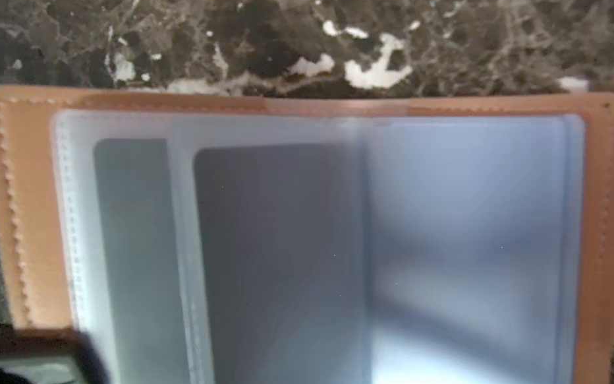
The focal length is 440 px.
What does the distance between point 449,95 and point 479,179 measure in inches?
1.02

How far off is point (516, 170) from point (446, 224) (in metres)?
0.023

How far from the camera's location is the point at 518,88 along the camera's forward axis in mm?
113

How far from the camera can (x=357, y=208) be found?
128 mm

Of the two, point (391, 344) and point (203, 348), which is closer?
point (203, 348)

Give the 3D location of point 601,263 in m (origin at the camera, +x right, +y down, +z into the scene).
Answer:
(0.076, 0.017, 0.099)

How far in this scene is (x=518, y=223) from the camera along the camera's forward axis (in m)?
0.107

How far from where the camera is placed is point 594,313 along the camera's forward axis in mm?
101

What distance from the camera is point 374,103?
0.135 meters

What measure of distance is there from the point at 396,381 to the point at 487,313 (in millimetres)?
35

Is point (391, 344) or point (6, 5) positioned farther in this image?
point (6, 5)

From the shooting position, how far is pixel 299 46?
14.7 centimetres

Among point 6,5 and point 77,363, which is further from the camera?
point 6,5

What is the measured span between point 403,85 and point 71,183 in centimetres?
8.4

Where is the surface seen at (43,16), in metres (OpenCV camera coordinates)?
(-0.095, -0.061, 0.204)

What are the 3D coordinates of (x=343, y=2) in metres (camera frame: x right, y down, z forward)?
(0.012, -0.053, 0.138)

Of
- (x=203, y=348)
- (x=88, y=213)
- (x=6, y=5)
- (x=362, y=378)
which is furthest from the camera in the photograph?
(x=6, y=5)

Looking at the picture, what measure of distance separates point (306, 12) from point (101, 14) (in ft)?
0.277

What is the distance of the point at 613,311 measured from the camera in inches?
3.93

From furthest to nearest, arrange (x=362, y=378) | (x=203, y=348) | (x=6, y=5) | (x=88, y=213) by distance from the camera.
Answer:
(x=6, y=5), (x=362, y=378), (x=88, y=213), (x=203, y=348)

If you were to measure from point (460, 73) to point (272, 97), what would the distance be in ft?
0.205

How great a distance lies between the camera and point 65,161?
111 millimetres

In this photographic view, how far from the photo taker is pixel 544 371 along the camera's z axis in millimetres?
106
